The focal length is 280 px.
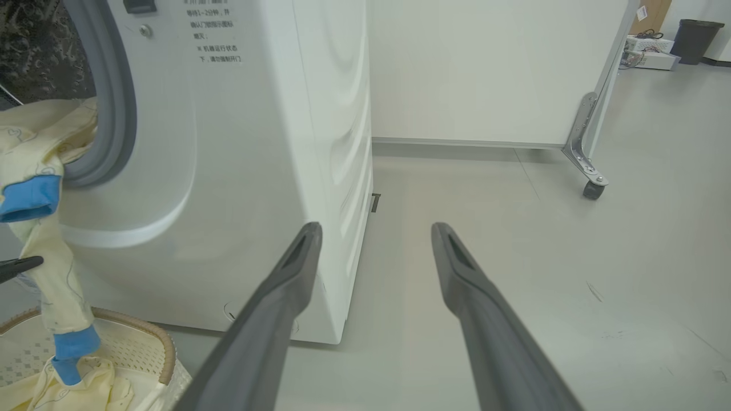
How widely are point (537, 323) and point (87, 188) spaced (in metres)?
0.554

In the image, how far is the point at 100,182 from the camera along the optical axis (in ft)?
0.820

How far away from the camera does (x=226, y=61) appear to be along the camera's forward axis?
0.513ft

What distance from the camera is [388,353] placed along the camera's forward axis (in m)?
0.375

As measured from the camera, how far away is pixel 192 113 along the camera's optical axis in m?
0.184

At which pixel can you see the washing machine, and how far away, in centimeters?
(257, 142), 18.7 centimeters

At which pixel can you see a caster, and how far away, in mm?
[594, 188], 613 mm

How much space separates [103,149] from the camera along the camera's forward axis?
8.66 inches

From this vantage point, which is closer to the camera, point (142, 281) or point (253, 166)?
point (253, 166)

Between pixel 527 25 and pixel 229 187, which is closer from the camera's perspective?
pixel 229 187

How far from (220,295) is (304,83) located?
0.245 metres

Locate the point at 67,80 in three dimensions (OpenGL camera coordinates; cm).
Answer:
(-35.8, 17.8, -32.4)

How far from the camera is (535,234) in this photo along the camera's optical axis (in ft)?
1.786

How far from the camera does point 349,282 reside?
0.416m

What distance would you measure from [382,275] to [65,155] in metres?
0.411

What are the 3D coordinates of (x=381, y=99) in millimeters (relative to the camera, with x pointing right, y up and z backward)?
(40, 310, -678)

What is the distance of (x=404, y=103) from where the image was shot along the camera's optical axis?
0.677 meters

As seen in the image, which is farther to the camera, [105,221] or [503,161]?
[503,161]

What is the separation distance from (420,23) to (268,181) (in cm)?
56.8
